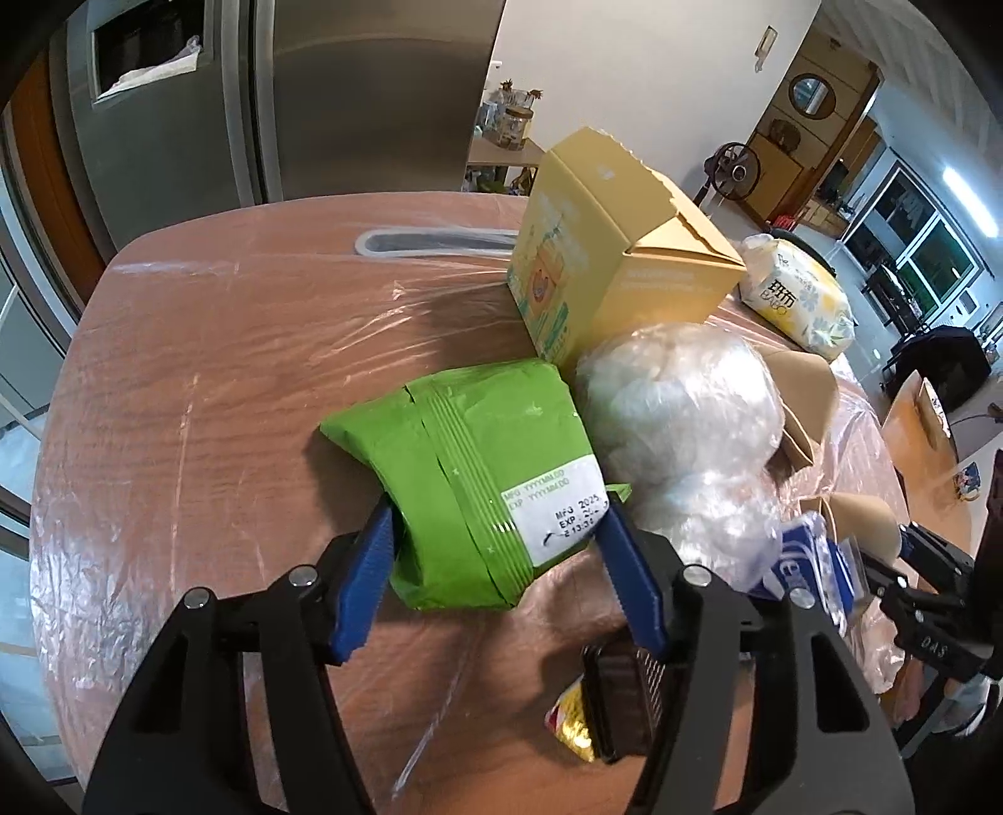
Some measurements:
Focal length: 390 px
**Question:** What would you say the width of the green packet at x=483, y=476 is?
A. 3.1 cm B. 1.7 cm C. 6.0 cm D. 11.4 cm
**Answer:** C. 6.0 cm

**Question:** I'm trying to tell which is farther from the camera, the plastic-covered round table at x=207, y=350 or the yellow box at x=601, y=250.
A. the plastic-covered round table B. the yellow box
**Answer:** A. the plastic-covered round table

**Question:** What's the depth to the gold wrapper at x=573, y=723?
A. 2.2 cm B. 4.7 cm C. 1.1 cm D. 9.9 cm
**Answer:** D. 9.9 cm

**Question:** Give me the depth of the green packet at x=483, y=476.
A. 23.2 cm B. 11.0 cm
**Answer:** B. 11.0 cm

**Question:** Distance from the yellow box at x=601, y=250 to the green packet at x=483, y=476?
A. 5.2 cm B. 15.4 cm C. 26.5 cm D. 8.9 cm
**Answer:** D. 8.9 cm

